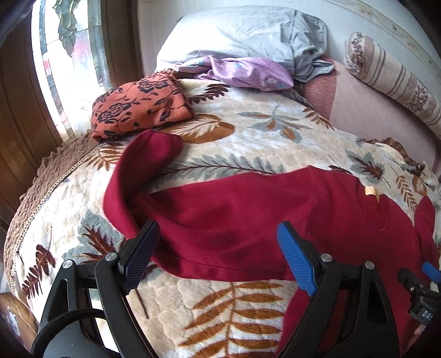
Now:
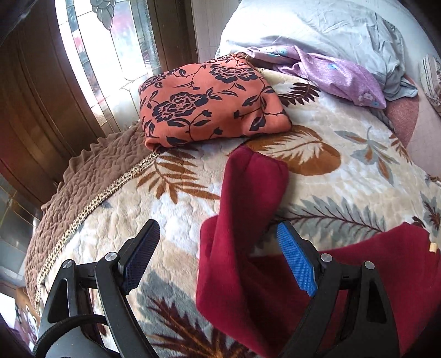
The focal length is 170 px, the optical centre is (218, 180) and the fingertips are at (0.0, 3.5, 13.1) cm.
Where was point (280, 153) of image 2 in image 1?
[181, 133]
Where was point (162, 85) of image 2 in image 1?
[106, 100]
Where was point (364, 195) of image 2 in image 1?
[254, 149]
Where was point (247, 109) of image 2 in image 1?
[157, 107]
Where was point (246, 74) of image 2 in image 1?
[161, 84]
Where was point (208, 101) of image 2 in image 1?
[131, 106]
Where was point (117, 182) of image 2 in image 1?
[74, 166]
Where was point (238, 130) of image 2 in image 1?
[151, 122]
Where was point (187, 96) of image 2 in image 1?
[119, 105]
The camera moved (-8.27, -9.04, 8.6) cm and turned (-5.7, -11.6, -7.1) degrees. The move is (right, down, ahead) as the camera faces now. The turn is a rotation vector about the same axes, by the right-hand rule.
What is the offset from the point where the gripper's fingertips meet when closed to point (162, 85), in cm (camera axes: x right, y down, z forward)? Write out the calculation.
Same point in image 1: (106, 100)
Lens distortion: too large to triangulate
Estimated depth: about 26.3 cm
Right of the camera: about -10.2 cm
Down from the camera: about -17.4 cm
From the fingertips = (right, down, depth) - fingertips = (-10.2, -17.4, 26.3) - (0.0, 3.5, 13.1) = (-10.2, -20.9, 13.2) cm
Between the fingers? no
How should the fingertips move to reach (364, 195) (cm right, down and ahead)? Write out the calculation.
Same point in image 1: (254, 149)
Lens distortion: too large to triangulate
Estimated depth: about 18.0 cm
Right of the camera: about 21.3 cm
Down from the camera: about 2.1 cm
From the fingertips = (right, down, depth) - fingertips = (21.3, 2.1, 18.0) - (0.0, 3.5, 13.1) = (21.3, -1.4, 4.9) cm
Between the fingers? no
